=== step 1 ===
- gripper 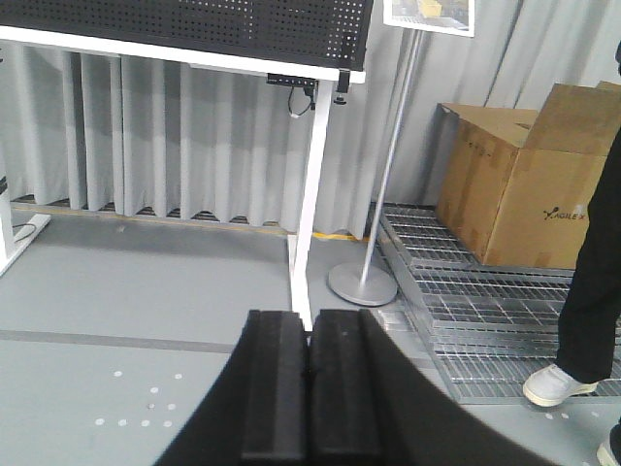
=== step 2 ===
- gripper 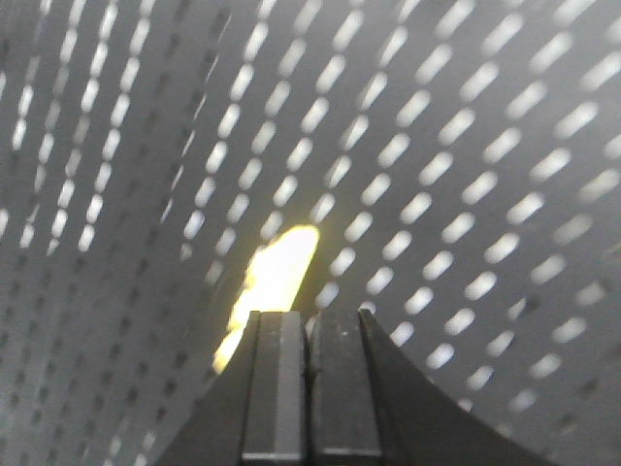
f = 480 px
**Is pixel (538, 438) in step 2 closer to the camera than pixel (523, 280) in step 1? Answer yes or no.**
Yes.

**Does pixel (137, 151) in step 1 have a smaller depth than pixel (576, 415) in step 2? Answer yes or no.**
No.

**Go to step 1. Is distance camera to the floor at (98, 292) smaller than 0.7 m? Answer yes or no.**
No.

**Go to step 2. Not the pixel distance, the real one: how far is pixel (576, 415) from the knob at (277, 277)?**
Roughly 0.12 m.

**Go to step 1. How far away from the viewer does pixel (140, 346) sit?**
Roughly 1.45 m.

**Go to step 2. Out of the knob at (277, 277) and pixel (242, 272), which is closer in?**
The knob at (277, 277).

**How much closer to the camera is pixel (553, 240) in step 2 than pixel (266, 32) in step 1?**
1.07 m.

